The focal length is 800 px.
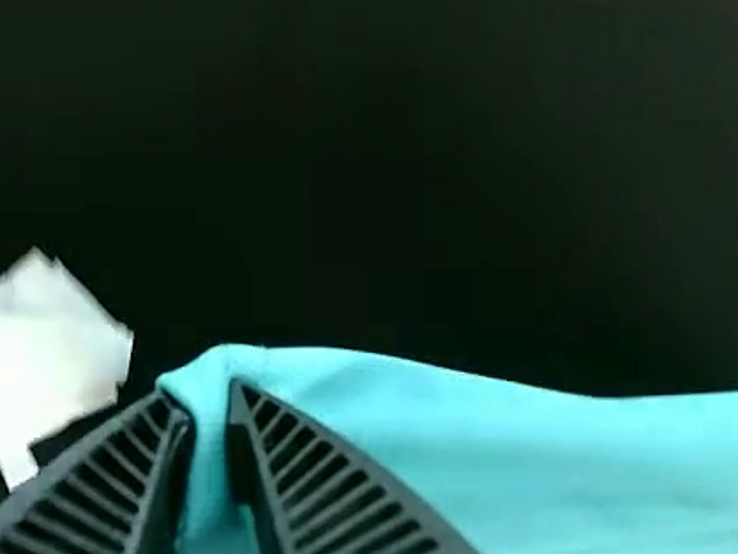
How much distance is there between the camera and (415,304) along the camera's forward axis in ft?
1.215

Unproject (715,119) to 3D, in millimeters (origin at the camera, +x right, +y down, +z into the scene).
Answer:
(172, -79, 423)

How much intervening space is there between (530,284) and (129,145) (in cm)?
19.4

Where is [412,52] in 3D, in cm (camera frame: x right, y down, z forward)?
(1.9, -10.3, 37.3)

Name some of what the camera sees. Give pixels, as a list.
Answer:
- teal shirt (592, 473)

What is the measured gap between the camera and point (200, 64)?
1.098 ft

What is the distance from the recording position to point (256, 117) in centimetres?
34.3

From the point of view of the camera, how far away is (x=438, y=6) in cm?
37.8

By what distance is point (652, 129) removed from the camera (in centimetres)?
42.3

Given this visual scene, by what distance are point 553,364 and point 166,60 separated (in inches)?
8.59

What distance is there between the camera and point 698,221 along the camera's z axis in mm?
402

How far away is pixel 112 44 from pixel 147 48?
1.4 centimetres

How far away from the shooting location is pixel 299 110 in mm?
351

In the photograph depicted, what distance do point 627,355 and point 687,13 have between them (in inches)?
7.54

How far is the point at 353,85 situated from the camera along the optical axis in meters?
0.362
